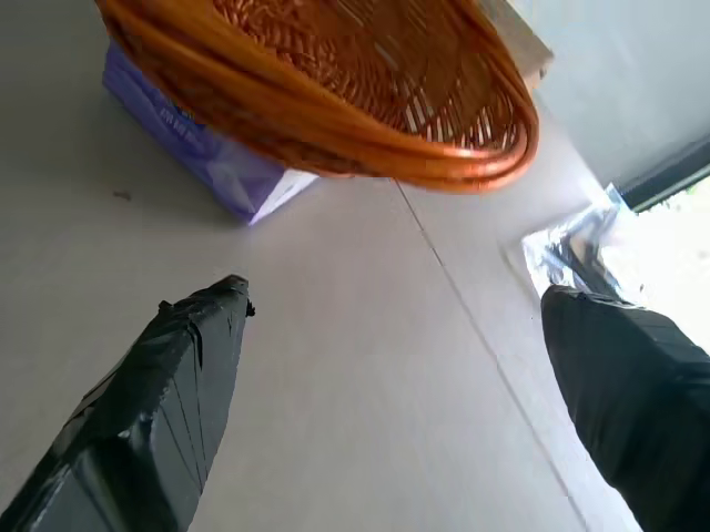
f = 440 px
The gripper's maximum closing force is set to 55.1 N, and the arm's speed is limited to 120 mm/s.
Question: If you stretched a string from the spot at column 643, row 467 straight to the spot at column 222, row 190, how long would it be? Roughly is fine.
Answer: It comes to 0.22 meters.

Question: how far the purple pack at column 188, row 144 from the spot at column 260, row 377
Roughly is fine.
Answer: It comes to 0.13 meters.

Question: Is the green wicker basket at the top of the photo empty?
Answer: The wicker basket is orange-brown, not green, and no contents are visible in the part that can be seen.

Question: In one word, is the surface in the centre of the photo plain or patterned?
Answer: Plain

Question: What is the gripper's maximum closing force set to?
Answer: 55.1 N

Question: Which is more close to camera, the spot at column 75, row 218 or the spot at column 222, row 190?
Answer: The spot at column 75, row 218 is closest.

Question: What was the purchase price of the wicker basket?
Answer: The photo cannot show that.

